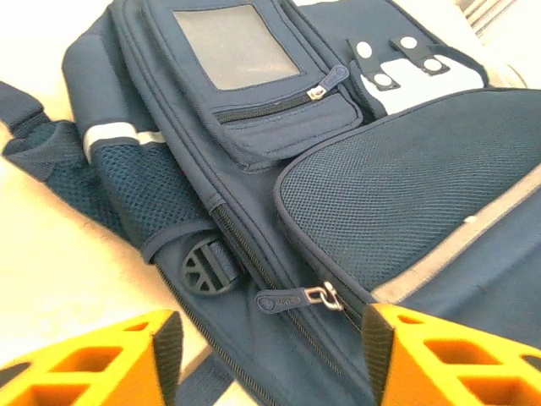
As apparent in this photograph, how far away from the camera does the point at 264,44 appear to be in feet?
0.880

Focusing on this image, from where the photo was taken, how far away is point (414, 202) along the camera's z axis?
0.640ft

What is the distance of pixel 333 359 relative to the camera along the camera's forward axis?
169 mm

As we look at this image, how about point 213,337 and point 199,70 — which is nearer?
point 213,337

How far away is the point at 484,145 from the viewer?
8.90 inches

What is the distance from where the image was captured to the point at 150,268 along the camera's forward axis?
8.82 inches

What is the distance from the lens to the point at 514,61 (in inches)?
25.56

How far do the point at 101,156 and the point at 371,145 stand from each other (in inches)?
6.59

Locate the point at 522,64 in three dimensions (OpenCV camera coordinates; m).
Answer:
(0.501, -0.266, 0.638)

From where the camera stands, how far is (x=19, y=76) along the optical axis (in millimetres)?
237

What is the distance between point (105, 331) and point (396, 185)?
17.5cm

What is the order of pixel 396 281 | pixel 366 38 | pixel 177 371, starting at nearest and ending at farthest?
pixel 177 371
pixel 396 281
pixel 366 38

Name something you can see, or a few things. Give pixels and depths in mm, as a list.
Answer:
- round black buckle (205,269): 185 mm

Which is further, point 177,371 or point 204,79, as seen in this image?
point 204,79

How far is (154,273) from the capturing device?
224 mm

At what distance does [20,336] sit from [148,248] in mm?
86

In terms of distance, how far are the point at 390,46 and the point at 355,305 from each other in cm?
25.7

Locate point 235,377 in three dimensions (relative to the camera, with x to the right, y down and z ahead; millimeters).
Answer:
(-17, 95, 176)
